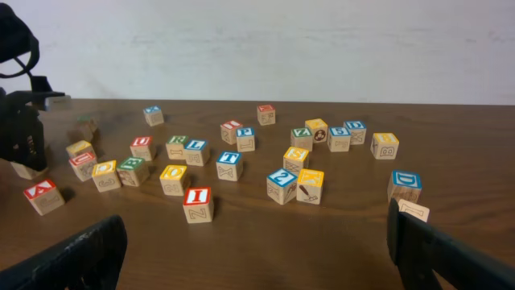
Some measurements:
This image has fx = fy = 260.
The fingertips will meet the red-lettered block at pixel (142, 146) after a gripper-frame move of 7 inches to the left, 4 inches down and 12 inches forward.
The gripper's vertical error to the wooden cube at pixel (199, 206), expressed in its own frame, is 5 inches down.
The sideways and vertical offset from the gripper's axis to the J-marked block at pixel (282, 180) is 1 inch to the right and 4 inches down.
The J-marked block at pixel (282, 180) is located 9 inches from the end effector's fingertips.
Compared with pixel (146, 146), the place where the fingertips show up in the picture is lower.
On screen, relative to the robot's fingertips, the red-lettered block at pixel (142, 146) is higher.
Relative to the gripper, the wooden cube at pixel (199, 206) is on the left.
